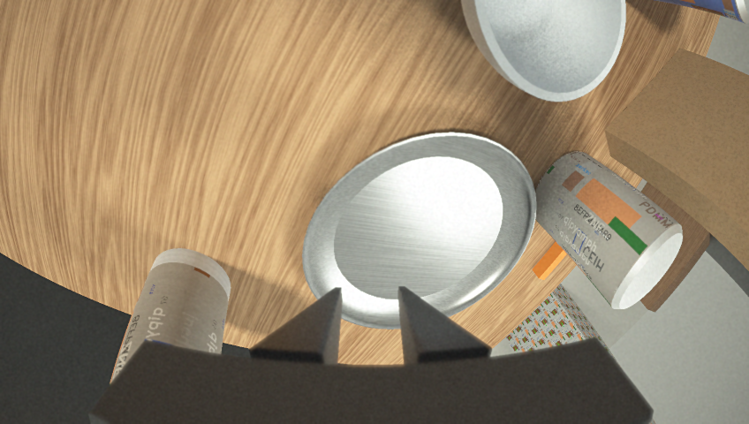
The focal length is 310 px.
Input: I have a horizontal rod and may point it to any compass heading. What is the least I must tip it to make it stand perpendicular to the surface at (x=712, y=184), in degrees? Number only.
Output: 0
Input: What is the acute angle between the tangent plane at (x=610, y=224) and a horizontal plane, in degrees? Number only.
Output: 90
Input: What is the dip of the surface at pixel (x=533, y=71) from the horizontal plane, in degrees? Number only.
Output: 56
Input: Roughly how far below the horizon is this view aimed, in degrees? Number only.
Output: 54
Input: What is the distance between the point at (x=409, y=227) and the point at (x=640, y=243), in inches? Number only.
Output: 6
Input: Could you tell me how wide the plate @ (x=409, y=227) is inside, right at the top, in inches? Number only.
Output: 7
